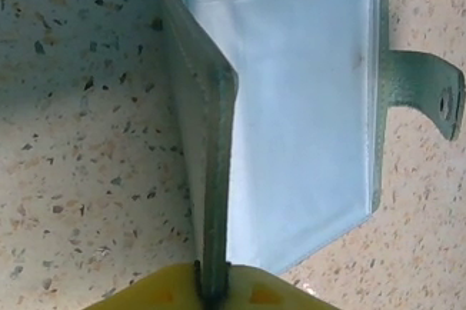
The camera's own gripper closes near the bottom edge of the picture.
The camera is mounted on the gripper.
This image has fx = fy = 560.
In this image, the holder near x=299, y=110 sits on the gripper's right.
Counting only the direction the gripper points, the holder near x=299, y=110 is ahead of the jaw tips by 8.3cm.
